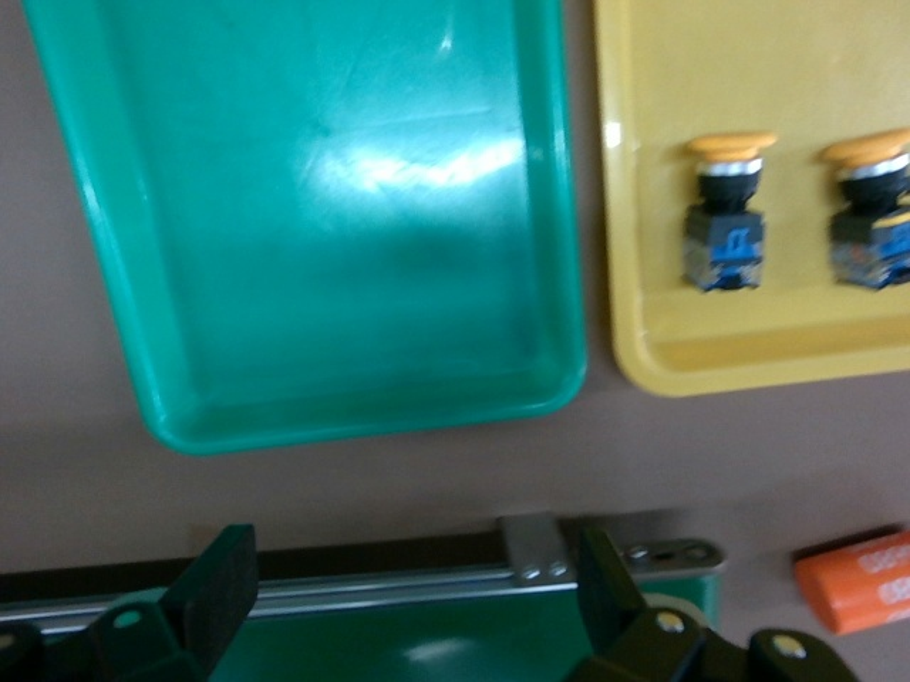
| measured depth of the orange cylinder (centimetres) | 33.8 |
| side offset from the gripper to the orange cylinder (centimetres; use signs: + is left) | -25.8 |
| Camera frame vertical offset sign from the tool axis for the orange cylinder | down |
